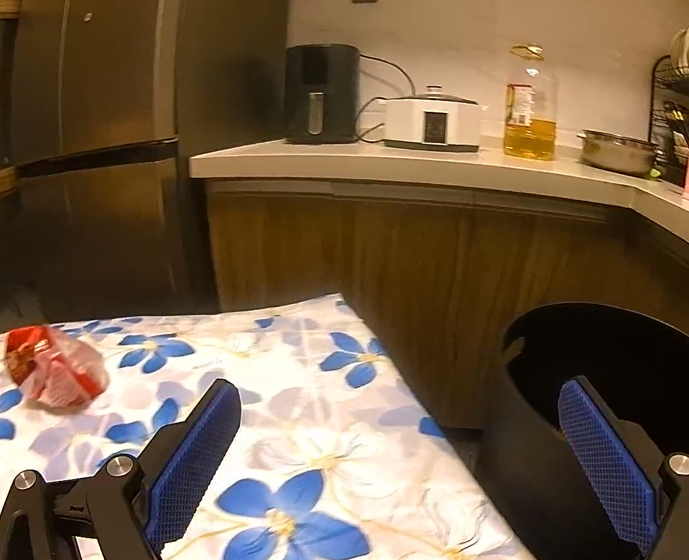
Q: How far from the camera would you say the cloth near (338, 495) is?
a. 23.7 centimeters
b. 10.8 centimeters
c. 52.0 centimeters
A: a. 23.7 centimeters
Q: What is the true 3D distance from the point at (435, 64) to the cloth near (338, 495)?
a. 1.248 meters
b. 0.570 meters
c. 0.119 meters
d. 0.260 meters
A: a. 1.248 meters
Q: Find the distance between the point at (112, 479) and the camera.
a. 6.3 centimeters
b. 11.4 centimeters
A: a. 6.3 centimeters
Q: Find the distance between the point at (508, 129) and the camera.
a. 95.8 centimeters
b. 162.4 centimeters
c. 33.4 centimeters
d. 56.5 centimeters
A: a. 95.8 centimeters
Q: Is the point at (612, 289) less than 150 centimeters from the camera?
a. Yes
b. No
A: a. Yes
